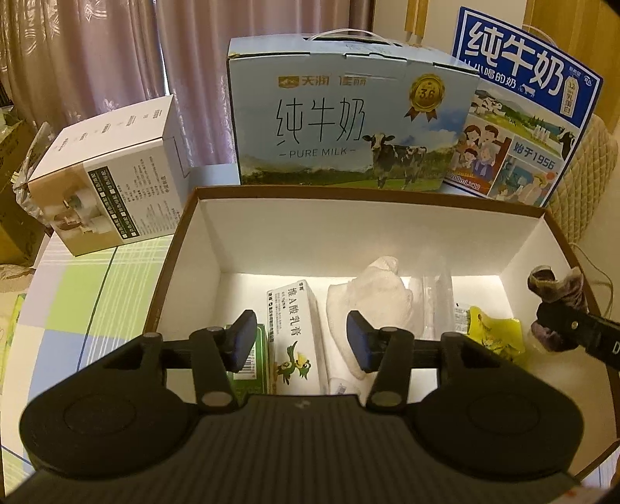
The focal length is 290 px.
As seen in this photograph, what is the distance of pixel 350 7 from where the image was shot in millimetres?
805

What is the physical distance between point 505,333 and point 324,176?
0.885ft

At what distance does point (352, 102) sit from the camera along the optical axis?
0.26 metres

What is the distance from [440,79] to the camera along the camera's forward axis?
0.802ft

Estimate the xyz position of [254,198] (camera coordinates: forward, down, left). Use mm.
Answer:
(222, -38, 39)

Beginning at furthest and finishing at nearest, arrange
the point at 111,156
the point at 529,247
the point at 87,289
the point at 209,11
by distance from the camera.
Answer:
the point at 209,11 > the point at 87,289 > the point at 529,247 > the point at 111,156

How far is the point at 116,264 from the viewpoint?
301 mm

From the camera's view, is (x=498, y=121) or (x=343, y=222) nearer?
(x=343, y=222)

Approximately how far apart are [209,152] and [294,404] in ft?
4.52

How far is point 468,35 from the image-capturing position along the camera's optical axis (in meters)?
0.25

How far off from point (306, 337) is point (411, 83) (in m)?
0.26

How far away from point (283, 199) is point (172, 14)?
107.0 centimetres

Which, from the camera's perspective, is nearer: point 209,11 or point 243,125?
point 243,125

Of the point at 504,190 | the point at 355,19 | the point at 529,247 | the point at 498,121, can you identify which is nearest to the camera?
the point at 529,247

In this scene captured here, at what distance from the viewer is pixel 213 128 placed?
118.2 cm

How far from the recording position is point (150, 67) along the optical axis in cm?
86.1

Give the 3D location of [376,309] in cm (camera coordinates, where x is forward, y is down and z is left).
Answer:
(22.9, 5.1, -5.9)

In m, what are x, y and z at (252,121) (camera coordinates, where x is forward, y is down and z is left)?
(0.252, -0.119, 0.049)

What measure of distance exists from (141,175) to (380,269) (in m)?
0.25

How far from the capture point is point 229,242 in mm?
259

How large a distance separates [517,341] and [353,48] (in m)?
0.35

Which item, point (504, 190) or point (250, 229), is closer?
point (250, 229)

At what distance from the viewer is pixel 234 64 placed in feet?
0.67
